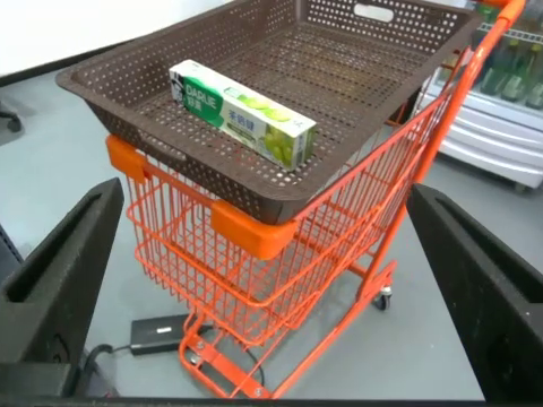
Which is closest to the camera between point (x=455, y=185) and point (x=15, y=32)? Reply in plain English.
Point (x=455, y=185) is nearer.
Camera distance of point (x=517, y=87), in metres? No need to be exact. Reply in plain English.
I'd say 1.58 m.
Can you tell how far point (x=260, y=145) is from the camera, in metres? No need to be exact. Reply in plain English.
Maybe 0.44 m.
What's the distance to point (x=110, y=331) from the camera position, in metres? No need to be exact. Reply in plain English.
Roughly 1.15 m.
